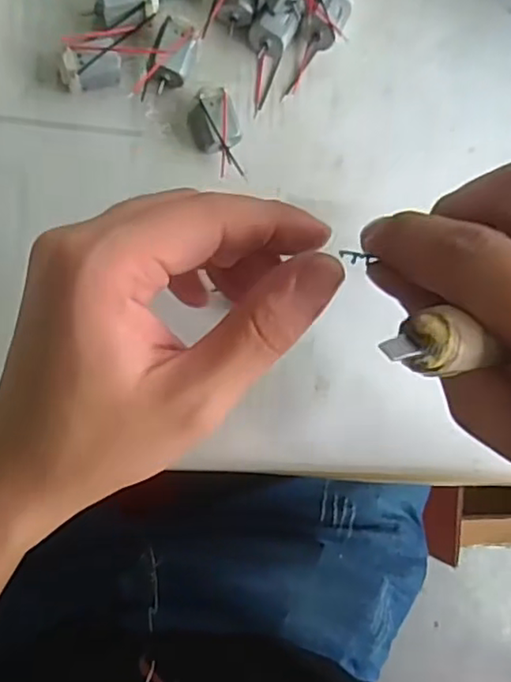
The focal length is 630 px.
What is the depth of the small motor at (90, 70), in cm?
29.2
